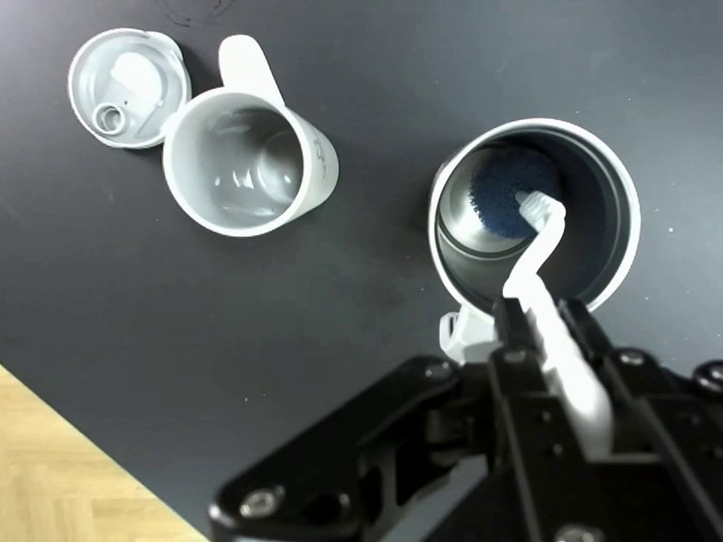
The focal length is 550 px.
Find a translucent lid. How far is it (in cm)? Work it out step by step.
Pixel: (129, 93)
Endpoints: (68, 89), (190, 89)
Apparent size = 190 - 68 = 122 px
True size ~ 8.9 cm
Depth = focal length * true size / apparent size = 550 * 8.9 / 122 = 40.1 cm
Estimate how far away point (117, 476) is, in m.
1.294
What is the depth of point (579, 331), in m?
0.146
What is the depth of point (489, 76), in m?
0.427
